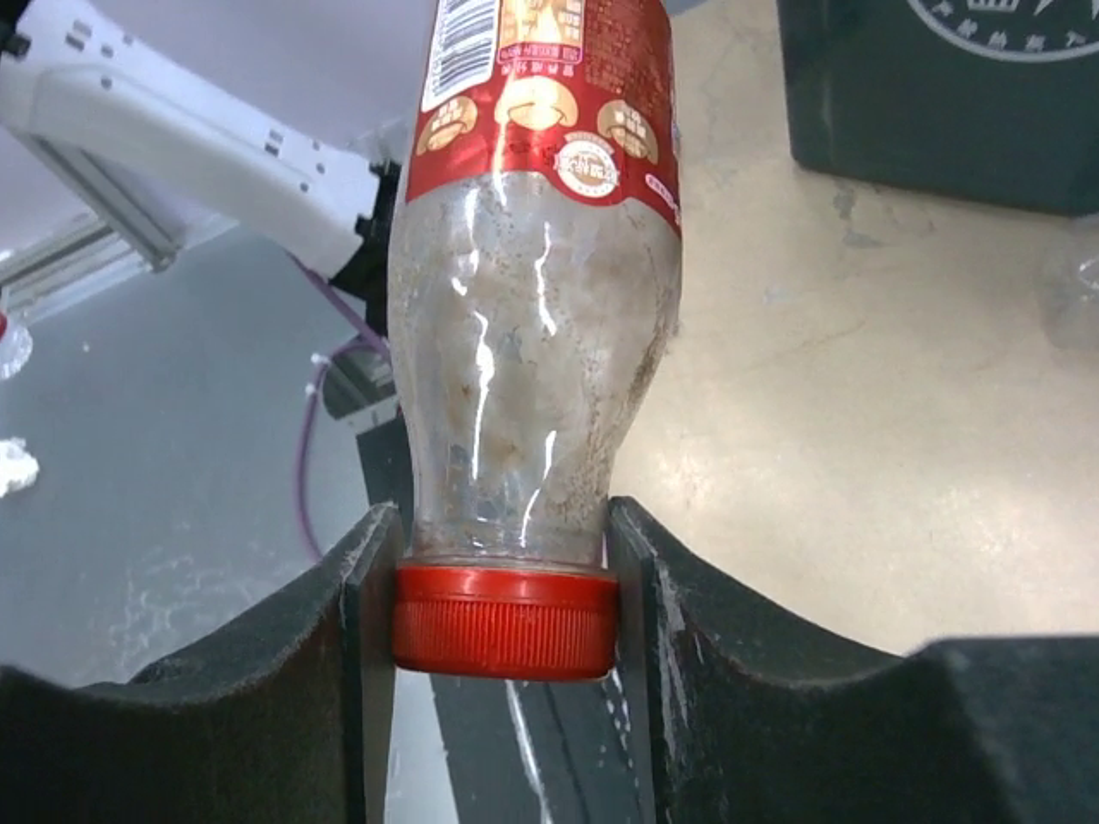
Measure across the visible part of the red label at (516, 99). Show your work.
Physical size ≈ 5.6 cm
Opposite edges: (424, 89), (672, 116)
Apparent size = √((672 - 424)² + (116 - 89)²) = 249 px
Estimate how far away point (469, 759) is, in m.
0.43
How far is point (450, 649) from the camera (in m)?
0.13
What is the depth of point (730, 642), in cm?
7.9
